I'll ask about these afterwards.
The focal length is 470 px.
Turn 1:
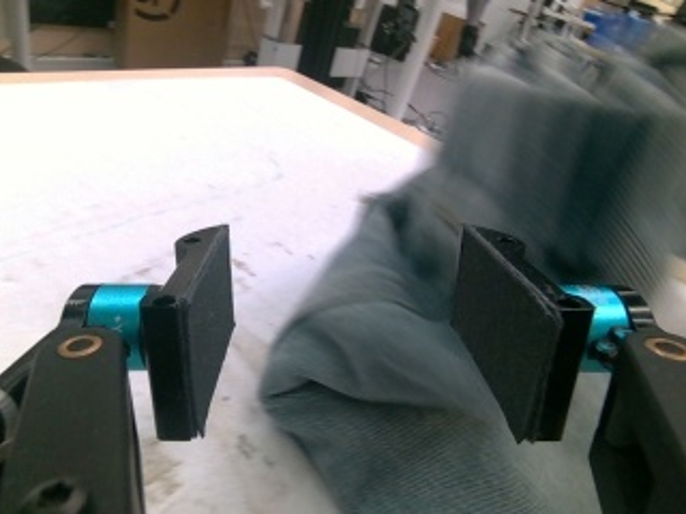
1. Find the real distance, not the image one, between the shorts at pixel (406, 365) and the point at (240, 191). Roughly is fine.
Around 20cm.
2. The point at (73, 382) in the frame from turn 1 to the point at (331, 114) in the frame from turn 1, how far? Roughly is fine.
Around 48cm.
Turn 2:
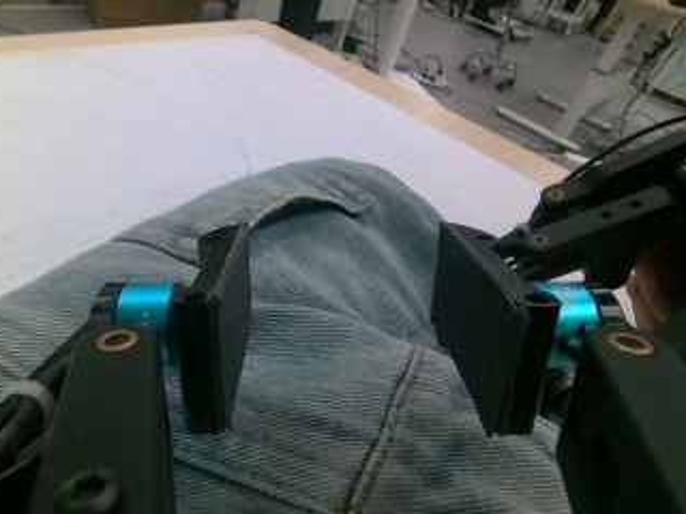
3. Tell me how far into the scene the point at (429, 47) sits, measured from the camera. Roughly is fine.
Around 330cm.
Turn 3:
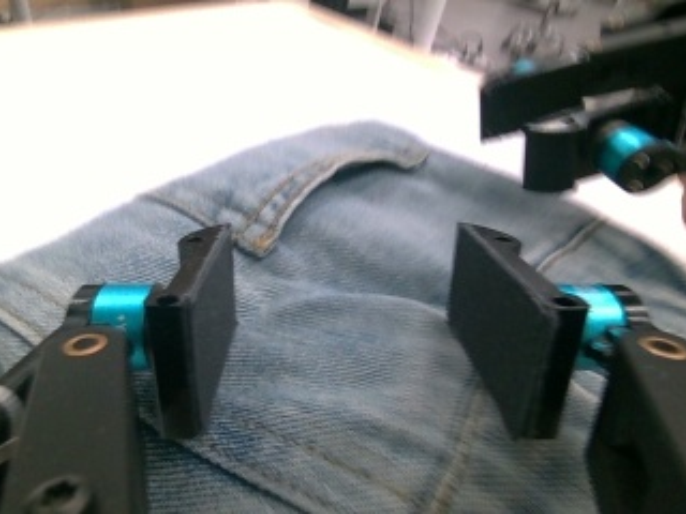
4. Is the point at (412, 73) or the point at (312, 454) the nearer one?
The point at (312, 454).
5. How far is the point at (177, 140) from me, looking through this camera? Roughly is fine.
Around 25cm.
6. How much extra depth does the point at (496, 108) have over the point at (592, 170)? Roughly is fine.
Around 3cm.
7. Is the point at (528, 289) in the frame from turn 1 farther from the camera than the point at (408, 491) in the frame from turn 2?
No.
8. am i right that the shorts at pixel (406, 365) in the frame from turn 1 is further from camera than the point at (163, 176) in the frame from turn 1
No.
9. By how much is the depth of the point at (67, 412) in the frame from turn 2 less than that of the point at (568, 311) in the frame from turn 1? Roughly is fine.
2cm.
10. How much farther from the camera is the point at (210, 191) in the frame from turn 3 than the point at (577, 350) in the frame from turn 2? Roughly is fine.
6cm.
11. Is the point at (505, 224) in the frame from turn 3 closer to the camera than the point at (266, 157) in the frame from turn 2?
Yes.
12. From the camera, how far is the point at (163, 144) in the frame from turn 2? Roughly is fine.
Around 28cm.
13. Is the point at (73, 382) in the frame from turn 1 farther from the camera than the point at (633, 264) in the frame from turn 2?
No.
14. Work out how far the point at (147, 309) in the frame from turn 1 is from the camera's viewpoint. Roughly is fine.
Around 7cm.
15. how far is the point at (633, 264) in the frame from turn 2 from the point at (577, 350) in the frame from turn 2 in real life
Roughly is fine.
Around 11cm.
